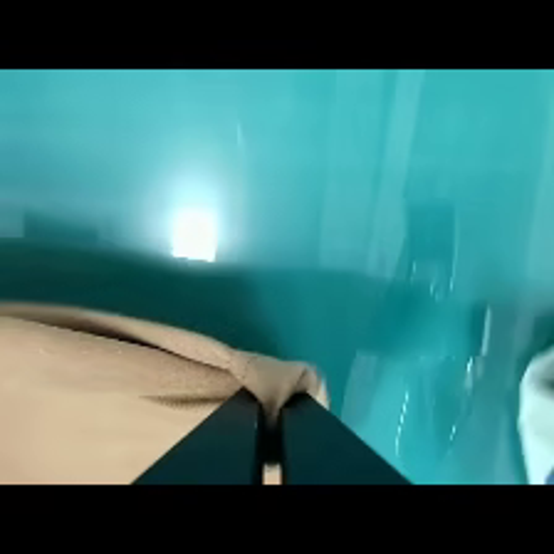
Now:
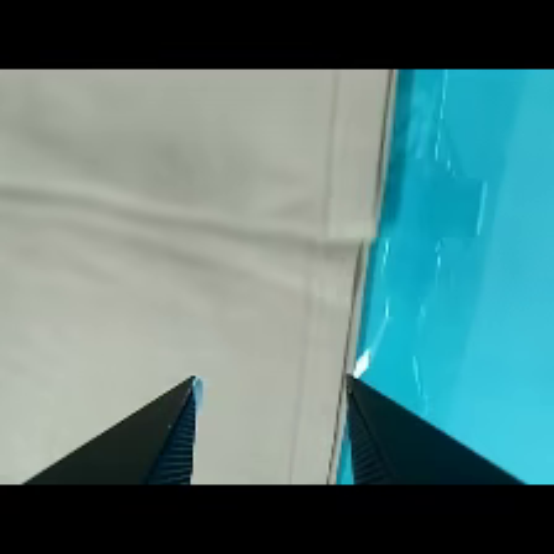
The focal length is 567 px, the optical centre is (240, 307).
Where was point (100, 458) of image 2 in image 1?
on the gripper
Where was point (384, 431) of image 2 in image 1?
on the gripper
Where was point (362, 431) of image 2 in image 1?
on the gripper
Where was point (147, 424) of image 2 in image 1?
on the gripper
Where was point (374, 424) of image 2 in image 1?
on the gripper
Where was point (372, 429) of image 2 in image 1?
on the gripper
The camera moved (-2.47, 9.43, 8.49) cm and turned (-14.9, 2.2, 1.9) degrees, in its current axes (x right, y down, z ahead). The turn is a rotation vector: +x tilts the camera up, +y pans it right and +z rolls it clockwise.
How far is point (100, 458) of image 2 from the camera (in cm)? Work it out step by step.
Same point in image 1: it moves with the camera, so can't triangulate
Estimated depth ≈ 11.1 cm
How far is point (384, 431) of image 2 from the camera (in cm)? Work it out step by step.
Same point in image 1: it moves with the camera, so can't triangulate
Estimated depth ≈ 13.6 cm
